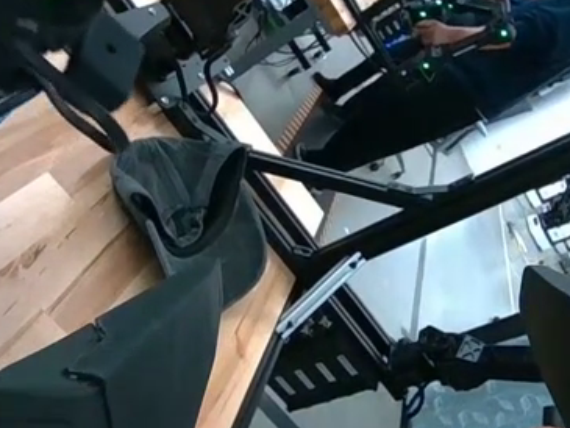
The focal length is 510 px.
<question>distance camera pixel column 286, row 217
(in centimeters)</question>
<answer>approx. 77.9 cm</answer>
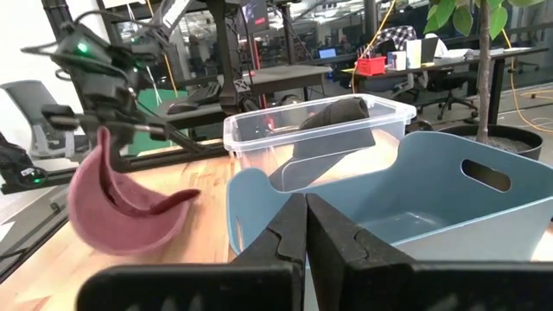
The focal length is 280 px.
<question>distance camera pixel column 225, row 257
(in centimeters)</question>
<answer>approx. 37.4 cm</answer>
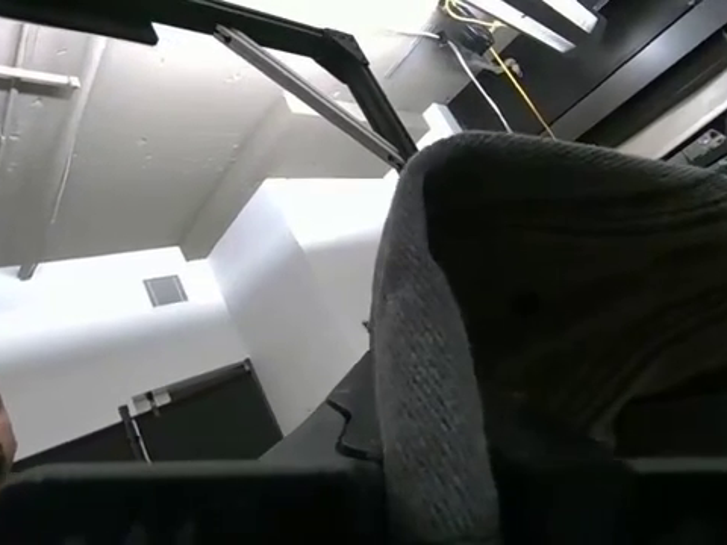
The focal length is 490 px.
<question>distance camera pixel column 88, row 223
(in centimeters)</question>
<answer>approx. 392.9 cm</answer>
